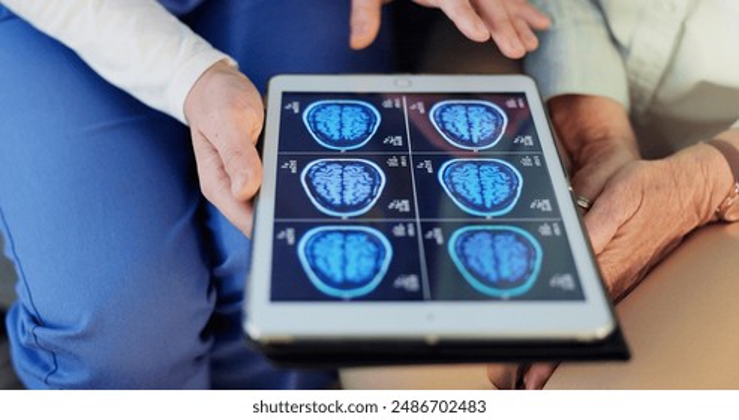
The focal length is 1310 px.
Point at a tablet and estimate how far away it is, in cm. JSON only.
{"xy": [418, 225], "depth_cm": 65.2}
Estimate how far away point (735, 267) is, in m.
0.71
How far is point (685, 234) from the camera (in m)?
0.75
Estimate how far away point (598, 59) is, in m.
0.82
